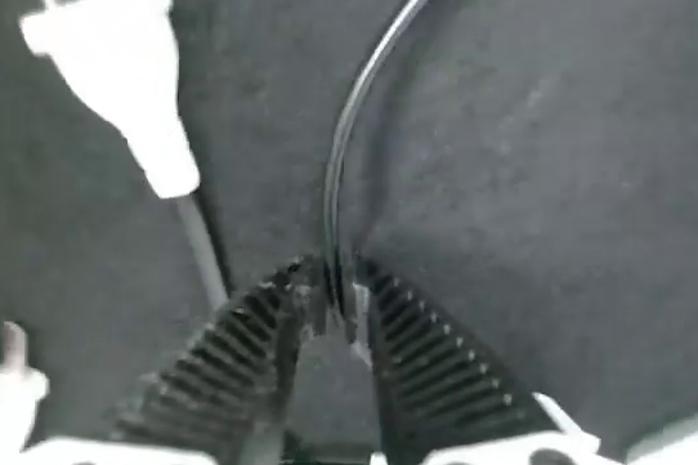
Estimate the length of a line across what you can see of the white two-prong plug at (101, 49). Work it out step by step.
Real size ~ 2.3 cm
Endpoints: (49, 57), (175, 39)
Apparent size = sqrt((175 - 49)**2 + (57 - 39)**2) = 127 px
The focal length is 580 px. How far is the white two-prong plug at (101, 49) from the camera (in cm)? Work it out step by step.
Distance = focal length * real size / apparent size = 580 * 2.3 / 127 = 10.5 cm
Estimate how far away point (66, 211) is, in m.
0.13
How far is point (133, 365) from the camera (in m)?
0.15
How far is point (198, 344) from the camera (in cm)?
10.0
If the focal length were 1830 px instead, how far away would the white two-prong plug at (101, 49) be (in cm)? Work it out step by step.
Distance = focal length * real size / apparent size = 1830 * 2.3 / 127 = 33.1 cm
